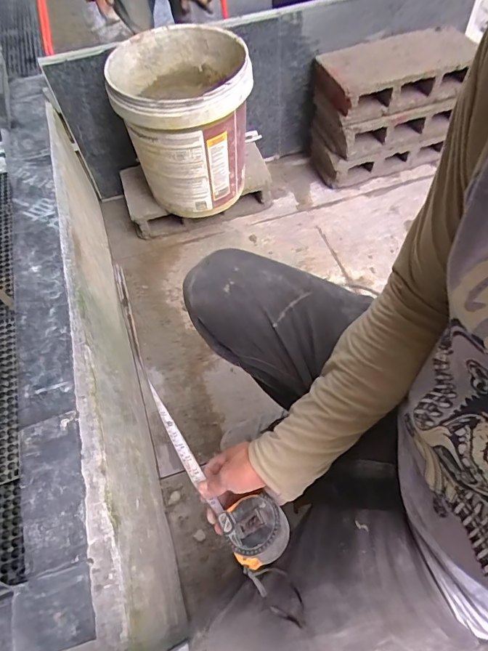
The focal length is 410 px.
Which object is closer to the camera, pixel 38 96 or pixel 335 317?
pixel 335 317

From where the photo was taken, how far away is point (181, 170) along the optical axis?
92.7 centimetres

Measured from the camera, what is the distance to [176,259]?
1.114 meters

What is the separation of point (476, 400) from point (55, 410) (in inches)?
19.51

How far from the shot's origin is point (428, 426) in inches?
14.45

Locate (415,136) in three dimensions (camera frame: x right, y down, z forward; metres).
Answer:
(0.494, -0.544, 1.170)

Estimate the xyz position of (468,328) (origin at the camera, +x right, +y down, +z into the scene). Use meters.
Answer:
(0.151, 0.002, 0.273)

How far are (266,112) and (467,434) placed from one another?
45.20 inches

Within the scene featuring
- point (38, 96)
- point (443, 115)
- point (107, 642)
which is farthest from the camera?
point (443, 115)

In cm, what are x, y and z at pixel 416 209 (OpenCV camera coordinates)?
(49.5, -33.2, 116.7)

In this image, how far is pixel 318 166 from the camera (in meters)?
1.289

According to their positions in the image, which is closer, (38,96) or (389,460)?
(389,460)

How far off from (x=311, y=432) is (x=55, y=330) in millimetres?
413

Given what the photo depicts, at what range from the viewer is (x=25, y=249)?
0.717 meters

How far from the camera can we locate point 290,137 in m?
1.296

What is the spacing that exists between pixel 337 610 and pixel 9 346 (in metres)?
1.151

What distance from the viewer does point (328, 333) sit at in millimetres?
485

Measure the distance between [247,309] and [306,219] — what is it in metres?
0.793

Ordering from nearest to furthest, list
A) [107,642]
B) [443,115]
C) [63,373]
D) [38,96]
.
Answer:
[107,642], [63,373], [38,96], [443,115]

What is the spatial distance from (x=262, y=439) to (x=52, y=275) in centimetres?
45.5

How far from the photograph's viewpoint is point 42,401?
0.556 m

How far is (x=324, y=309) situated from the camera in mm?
486

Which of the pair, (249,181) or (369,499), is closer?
(369,499)
